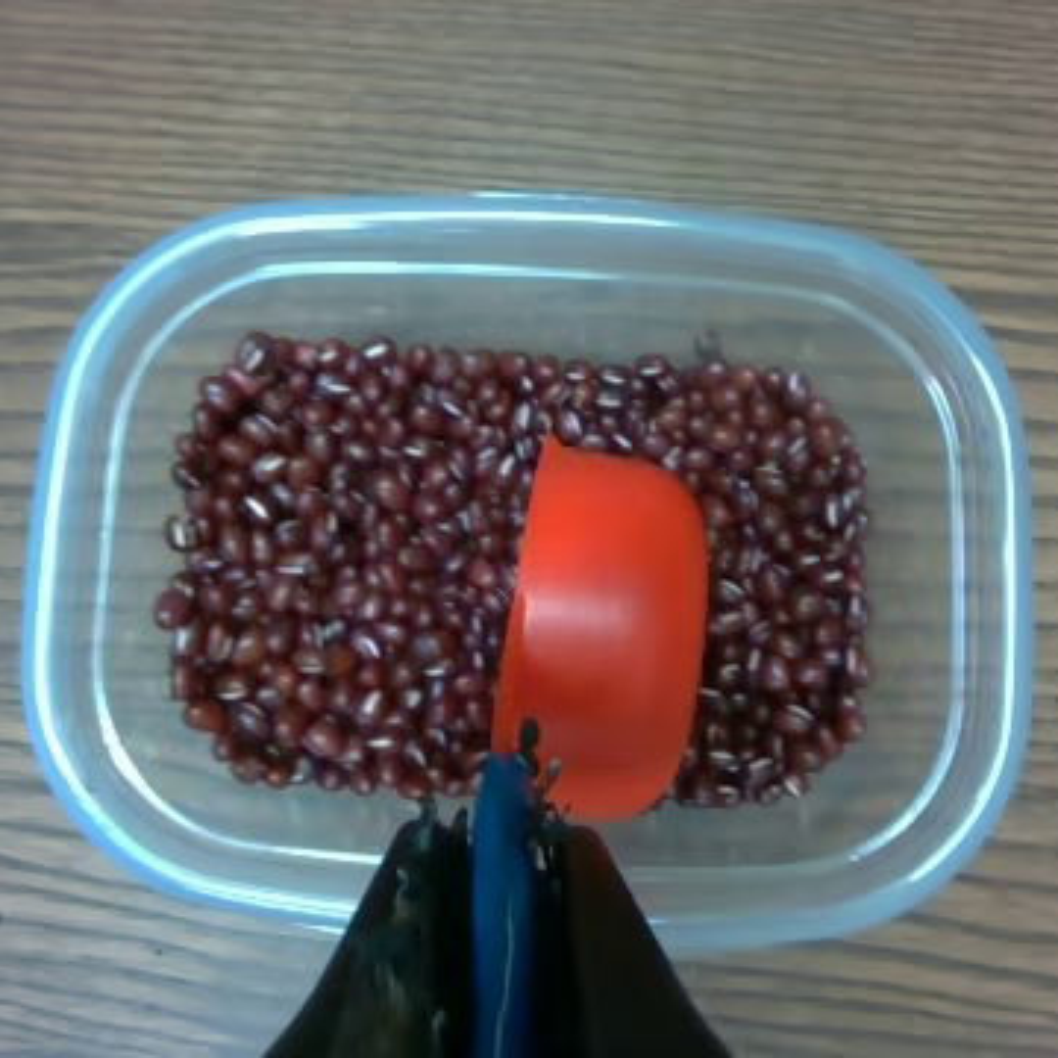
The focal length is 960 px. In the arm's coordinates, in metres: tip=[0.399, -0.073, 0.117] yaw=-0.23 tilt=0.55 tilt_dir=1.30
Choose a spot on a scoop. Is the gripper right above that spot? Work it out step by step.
Scoop: at (601, 671)
Spot straight below the gripper: (528, 875)
Gap right in the picture ≈ 0.011 m
Gap up in the picture ≈ 0.019 m
Picture right, in the arm's axes = (cos(yaw), sin(yaw)) = (cos(-0.23), sin(-0.23)) = (0.974, -0.228)
Picture up, in the arm's axes = (-sin(yaw), cos(yaw)) = (0.228, 0.974)
Move = gap right · picture right + gap up · picture up = 0.011 · (0.974, -0.228) + 0.019 · (0.228, 0.974) = (0.015, 0.016) m
Target = tip + move = (0.399, -0.073) + (0.015, 0.016) = (0.414, -0.057) m
Distance to move = √(0.015² + 0.016²) = 0.022 m
Lined up (within 0.02 m)? 0.022 ≥ 0.02, so no
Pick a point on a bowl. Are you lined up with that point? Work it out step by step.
Bowl: at (574, 277)
Spot straight below the gripper: (528, 875)
Gap right in the picture ≈ 0.008 m
Gap up in the picture ≈ 0.085 m
Picture right, in the arm's axes = (cos(yaw), sin(yaw)) = (cos(-0.23), sin(-0.23)) = (0.974, -0.228)
Picture up, in the arm's axes = (-sin(yaw), cos(yaw)) = (0.228, 0.974)
Move = gap right · picture right + gap up · picture up = 0.008 · (0.974, -0.228) + 0.085 · (0.228, 0.974) = (0.027, 0.081) m
Target = tip + move = (0.399, -0.073) + (0.027, 0.081) = (0.426, 0.008) m
Distance to move = √(0.027² + 0.081²) = 0.085 m
Lined up (within 0.02 m)? 0.085 ≥ 0.02, so no
